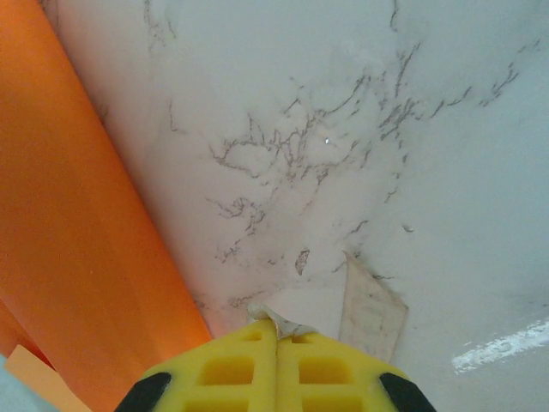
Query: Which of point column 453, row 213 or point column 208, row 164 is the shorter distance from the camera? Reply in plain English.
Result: That would be point column 453, row 213.
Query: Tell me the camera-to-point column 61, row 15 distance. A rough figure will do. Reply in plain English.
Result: Close to 7 in.
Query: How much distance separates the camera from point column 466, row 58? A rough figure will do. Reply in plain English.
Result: It's 3 in away.
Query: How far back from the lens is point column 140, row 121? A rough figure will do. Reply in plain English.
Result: Close to 7 in.
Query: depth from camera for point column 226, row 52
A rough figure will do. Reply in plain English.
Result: I'd say 5 in.
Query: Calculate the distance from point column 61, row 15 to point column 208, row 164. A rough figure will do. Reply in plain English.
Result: Around 5 in.
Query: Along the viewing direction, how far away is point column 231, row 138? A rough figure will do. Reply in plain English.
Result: It's about 6 in away.
